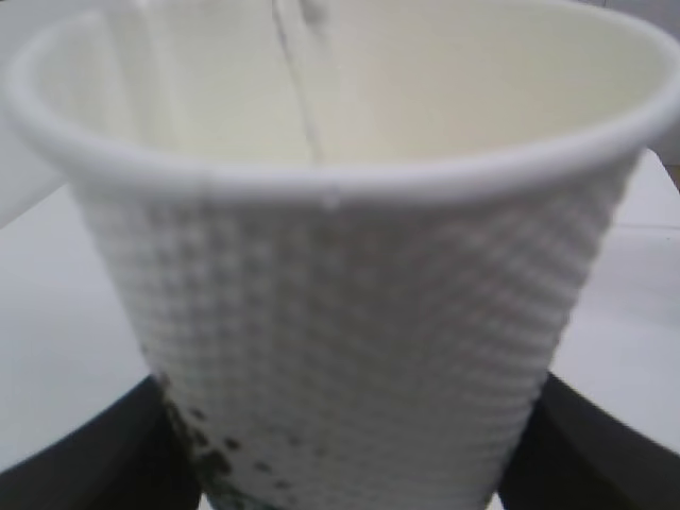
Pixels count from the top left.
I want to know how far the surface at (41, 191) is from the camera. (in centimetres) Just the number.
Answer: 51.5
How far does the surface at (16, 363) lie from the point of view of this shot? (in centimetres) Just the number.
Answer: 32.5
Which of these is closer to the viewer: the surface at (672, 395) or the surface at (1, 269)?
Answer: surface at (672, 395)
